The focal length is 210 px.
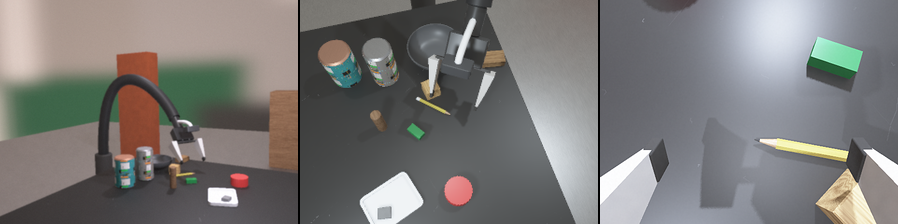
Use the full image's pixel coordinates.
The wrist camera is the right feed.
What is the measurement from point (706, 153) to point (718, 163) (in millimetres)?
13

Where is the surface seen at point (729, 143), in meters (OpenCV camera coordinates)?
(-0.015, 0.025, 0.168)

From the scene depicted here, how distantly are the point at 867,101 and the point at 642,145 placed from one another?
0.616 ft

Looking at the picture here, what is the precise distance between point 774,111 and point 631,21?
0.158 m

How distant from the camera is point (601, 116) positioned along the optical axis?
176 millimetres

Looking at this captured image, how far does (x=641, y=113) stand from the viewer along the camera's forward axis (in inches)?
6.93

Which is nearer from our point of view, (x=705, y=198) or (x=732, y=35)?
(x=705, y=198)

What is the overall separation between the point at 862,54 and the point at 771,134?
0.110 m

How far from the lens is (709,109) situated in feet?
0.578

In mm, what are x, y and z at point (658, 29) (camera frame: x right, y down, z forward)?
(-84, -77, 198)

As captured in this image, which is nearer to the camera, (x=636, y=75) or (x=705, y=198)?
(x=705, y=198)

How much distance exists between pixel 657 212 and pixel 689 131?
6.2cm

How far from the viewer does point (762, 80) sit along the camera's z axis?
0.183 meters

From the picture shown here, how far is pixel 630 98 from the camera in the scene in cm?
18.0

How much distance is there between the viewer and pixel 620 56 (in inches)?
7.52

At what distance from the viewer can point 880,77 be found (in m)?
0.182

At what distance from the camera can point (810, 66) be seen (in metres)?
0.186

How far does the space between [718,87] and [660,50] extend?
6.4 cm

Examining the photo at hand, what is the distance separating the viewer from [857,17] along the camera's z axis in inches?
7.83

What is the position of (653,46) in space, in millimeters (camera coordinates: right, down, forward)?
(-86, -59, 193)
